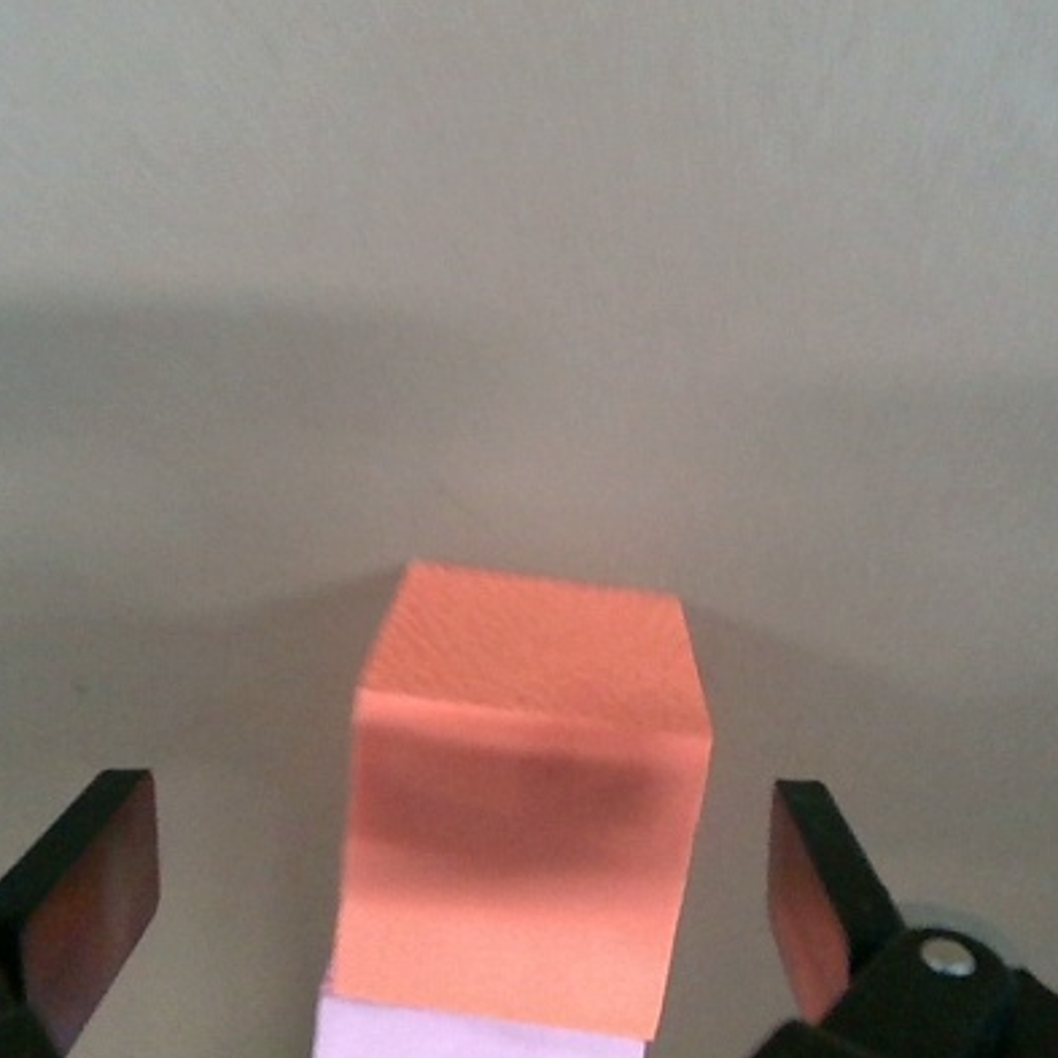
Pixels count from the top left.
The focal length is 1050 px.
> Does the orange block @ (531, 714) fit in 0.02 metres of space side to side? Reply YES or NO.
NO.
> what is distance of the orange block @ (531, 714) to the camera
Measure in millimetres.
Approximately 168 millimetres.
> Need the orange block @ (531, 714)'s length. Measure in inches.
I'd say 3.2 inches.
